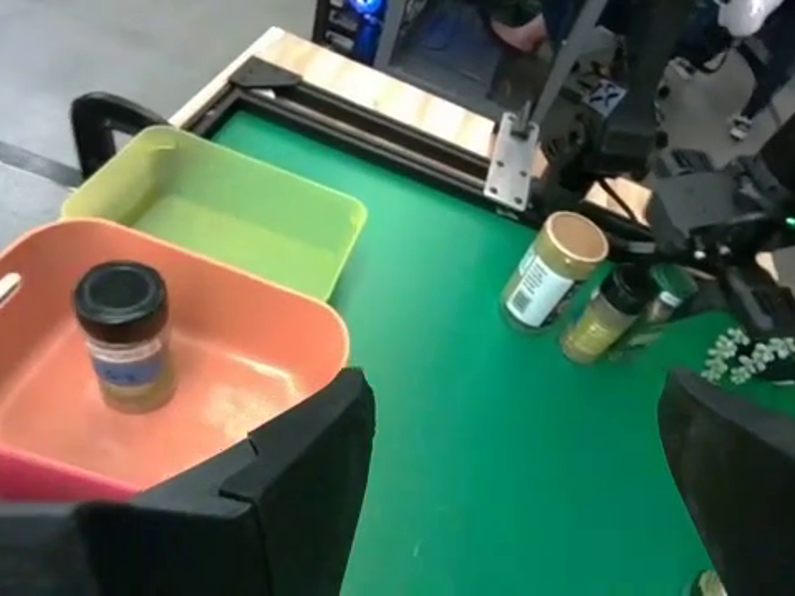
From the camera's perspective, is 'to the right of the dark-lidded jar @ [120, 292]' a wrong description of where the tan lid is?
no
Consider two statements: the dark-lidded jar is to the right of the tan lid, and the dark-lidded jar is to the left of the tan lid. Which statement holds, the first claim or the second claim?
the second claim
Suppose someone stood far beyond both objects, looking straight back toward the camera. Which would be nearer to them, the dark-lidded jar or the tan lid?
the tan lid
